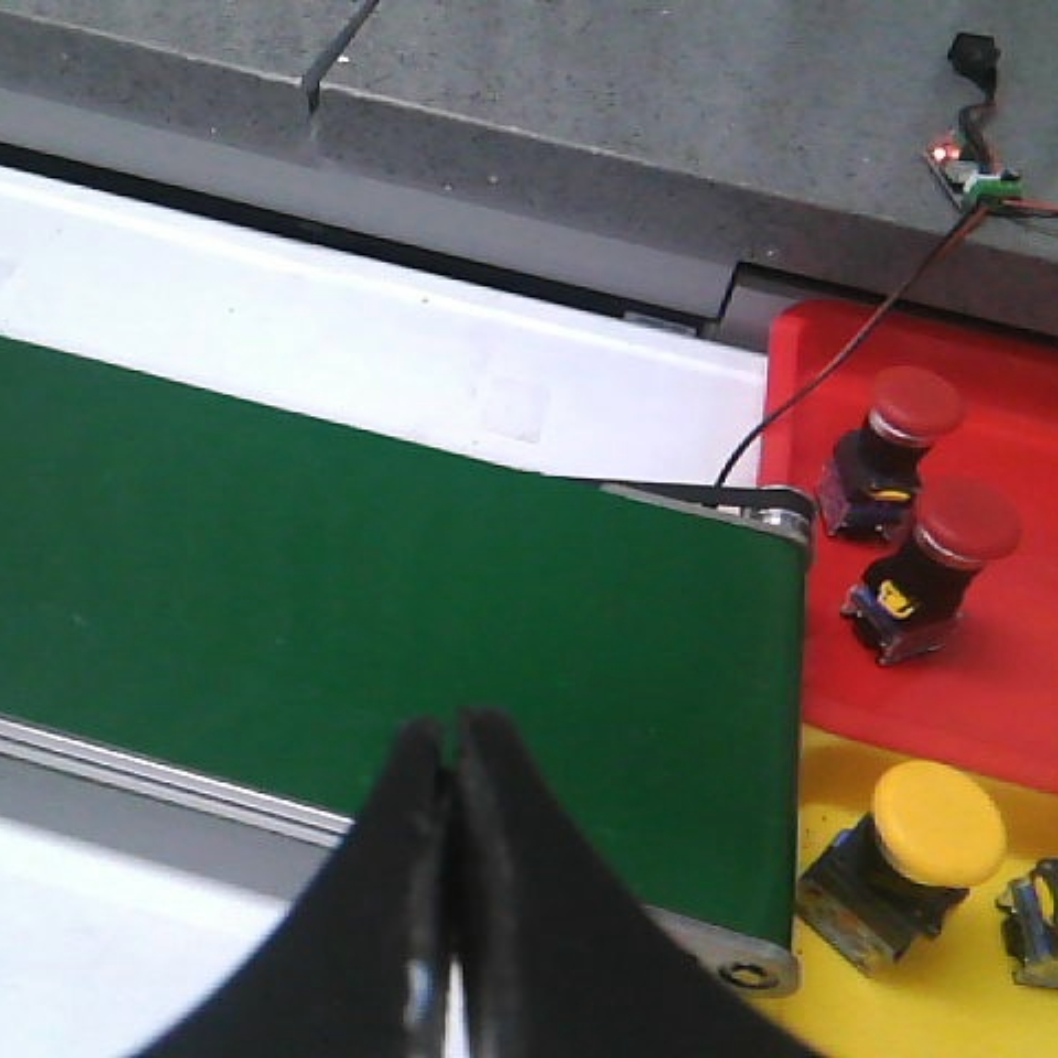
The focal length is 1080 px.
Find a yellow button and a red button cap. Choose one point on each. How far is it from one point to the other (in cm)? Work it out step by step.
Yellow button: pixel (940, 825), depth ≈ 31.1 cm
Red button cap: pixel (968, 523), depth ≈ 38.9 cm
Gap across the image ≈ 9.6 cm
Depth gap = 38.9 - 31.1 = 7.8 cm
Total distance = sqrt(gap across the image^2 + depth gap^2) = sqrt(9.6^2 + 7.8^2) = 12.4 cm
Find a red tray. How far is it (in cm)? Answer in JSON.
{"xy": [1037, 699], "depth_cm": 43.2}
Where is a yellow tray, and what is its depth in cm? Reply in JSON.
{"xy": [948, 1001], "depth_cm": 35.4}
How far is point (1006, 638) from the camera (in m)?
0.452
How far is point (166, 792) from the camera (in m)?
0.315
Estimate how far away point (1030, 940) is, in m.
0.349
